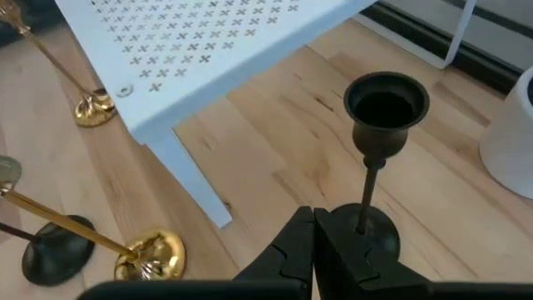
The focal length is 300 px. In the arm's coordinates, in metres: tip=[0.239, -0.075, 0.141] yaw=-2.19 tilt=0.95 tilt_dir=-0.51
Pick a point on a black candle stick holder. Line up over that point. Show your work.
Black candle stick holder: at (386, 97)
Going straight down, the gripper lands at: (326, 299)
Gap right in the image ≈ 0.034 m
Gap up in the image ≈ 0.051 m
Image right, in the arm's axes = (cos(yaw), sin(yaw)) = (cos(-2.19), sin(-2.19)) = (-0.580, -0.814)
Image up, in the arm's axes = (-sin(yaw), cos(yaw)) = (0.814, -0.580)
Move = gap right · image right + gap up · image up = 0.034 · (-0.580, -0.814) + 0.051 · (0.814, -0.580) = (0.022, -0.057) m
Goal = tip + move = (0.239, -0.075) + (0.022, -0.057) = (0.261, -0.132) m
Distance to move = √(0.022² + (-0.057)²) = 0.061 m
Lined up before the move (within 0.02 m)? 0.061 ≥ 0.02, so no
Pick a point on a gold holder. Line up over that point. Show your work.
Gold holder: at (95, 110)
Going straight down, the gripper lands at: (326, 299)
Gap right in the image ≈ -0.280 m
Gap up in the image ≈ 0.227 m
Image right, in the arm's axes = (cos(yaw), sin(yaw)) = (cos(-2.19), sin(-2.19)) = (-0.580, -0.814)
Image up, in the arm's axes = (-sin(yaw), cos(yaw)) = (0.814, -0.580)
Move = gap right · image right + gap up · image up = -0.280 · (-0.580, -0.814) + 0.227 · (0.814, -0.580) = (0.347, 0.096) m
Goal = tip + move = (0.239, -0.075) + (0.347, 0.096) = (0.586, 0.021) m
Distance to move = √(0.347² + 0.096²) = 0.360 m
Lined up before the move (within 0.02 m)? 0.360 ≥ 0.02, so no
